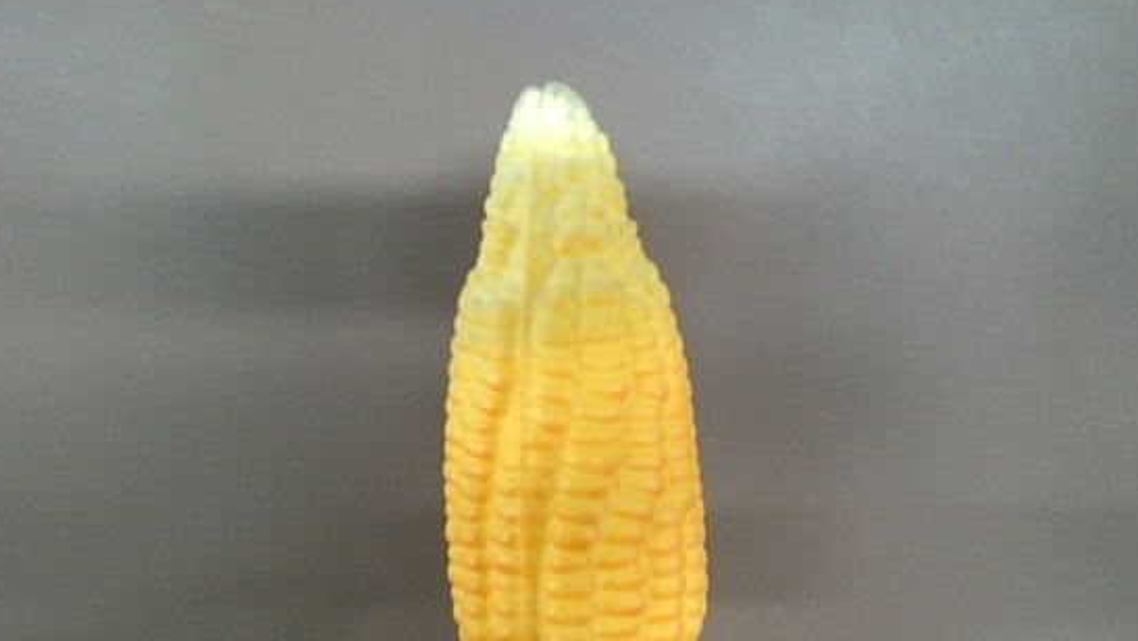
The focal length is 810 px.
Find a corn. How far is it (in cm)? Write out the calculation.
Position in the image: (575, 479)
Edge pixels: (447, 495), (698, 479)
Apparent size = √((698 − 447)² + (495 − 479)²) = 252 px
Real size ≈ 4.1 cm
Distance from the camera = focal length × real size / apparent size = 810 × 4.1 / 252 = 13.2 cm
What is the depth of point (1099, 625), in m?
0.23
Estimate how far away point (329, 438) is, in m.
0.22
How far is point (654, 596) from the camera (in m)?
0.13
